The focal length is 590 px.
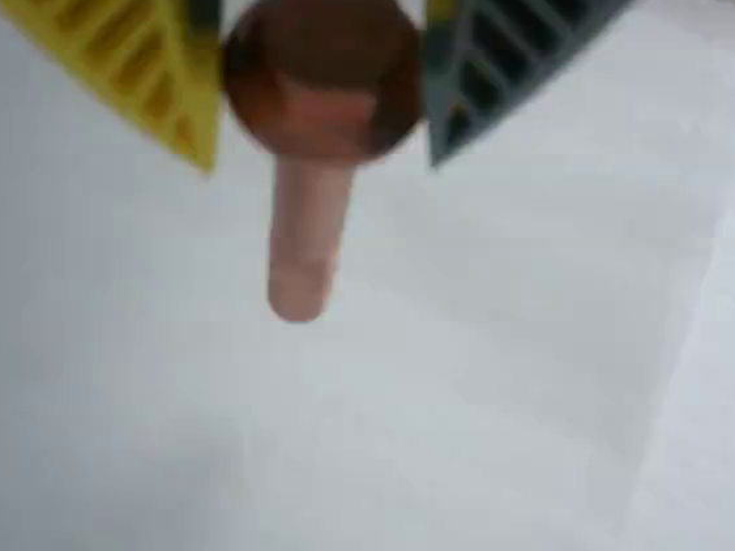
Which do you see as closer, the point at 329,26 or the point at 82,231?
the point at 329,26

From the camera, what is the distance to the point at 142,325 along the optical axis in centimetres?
24.2

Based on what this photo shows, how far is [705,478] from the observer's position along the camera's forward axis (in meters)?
0.256

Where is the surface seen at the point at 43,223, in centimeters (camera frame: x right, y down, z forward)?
(-12.7, -2.0, 23.5)

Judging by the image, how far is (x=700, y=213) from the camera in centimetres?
23.5

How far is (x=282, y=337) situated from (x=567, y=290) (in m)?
0.117

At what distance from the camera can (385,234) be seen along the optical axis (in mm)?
235

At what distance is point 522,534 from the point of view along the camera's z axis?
0.855 ft

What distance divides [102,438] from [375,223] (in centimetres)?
14.6

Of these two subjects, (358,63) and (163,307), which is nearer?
(358,63)

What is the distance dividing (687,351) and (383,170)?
146 mm

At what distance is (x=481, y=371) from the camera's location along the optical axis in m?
0.246

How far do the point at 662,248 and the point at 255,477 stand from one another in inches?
7.58

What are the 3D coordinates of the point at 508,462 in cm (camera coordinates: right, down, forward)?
(6.0, 8.0, 25.4)

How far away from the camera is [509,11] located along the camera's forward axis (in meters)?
0.075

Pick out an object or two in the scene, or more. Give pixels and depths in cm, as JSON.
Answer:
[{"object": "bolt", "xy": [317, 84], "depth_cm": 9.2}]

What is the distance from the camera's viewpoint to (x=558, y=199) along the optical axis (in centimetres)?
23.3
